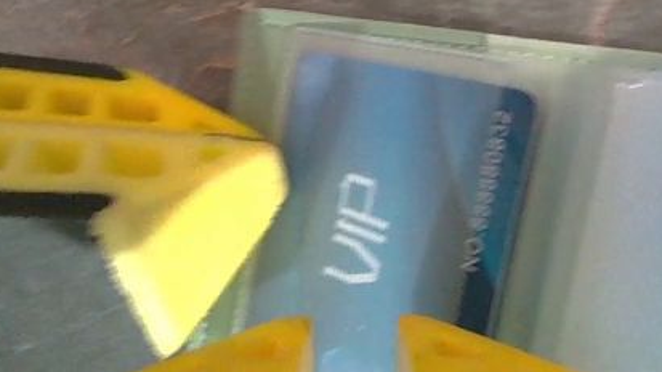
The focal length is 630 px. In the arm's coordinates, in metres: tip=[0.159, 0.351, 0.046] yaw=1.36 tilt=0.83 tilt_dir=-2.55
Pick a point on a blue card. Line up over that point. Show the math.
Blue card: pixel (396, 223)
Spot straight below the gripper: (436, 316)
Offset right in the image ≈ -0.009 m
Offset up in the image ≈ 0.017 m
Image right, in the arm's axes = (cos(yaw), sin(yaw)) = (cos(1.36), sin(1.36)) = (0.209, 0.978)
Image up, in the arm's axes = (-sin(yaw), cos(yaw)) = (-0.978, 0.209)
Move = offset right × image right + offset up × image up = -0.009 × (0.209, 0.978) + 0.017 × (-0.978, 0.209) = (-0.019, -0.005) m
Goal = tip + move = (0.159, 0.351) + (-0.019, -0.005) = (0.140, 0.346) m
Distance to move = √((-0.019)² + (-0.005)²) = 0.01965 m
Lined up before moving (within 0.02 m)? 0.01965 < 0.02, so yes
